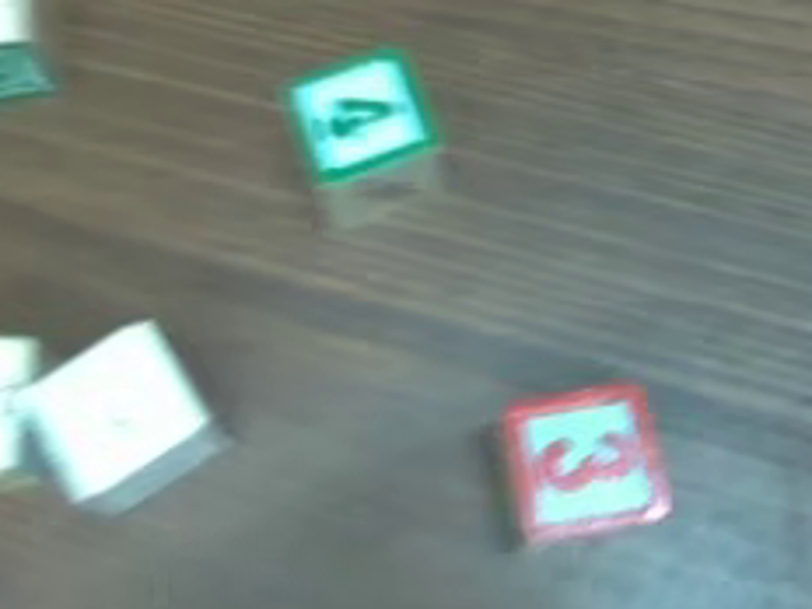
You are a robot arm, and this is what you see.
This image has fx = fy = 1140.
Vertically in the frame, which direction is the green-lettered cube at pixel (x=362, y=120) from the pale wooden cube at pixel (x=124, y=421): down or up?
up
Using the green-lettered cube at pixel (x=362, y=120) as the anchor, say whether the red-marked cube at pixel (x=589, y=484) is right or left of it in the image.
right
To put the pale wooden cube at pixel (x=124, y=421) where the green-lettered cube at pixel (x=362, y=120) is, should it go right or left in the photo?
right
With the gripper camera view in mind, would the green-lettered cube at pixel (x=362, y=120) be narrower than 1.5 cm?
no
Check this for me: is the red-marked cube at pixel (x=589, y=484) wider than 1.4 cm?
yes
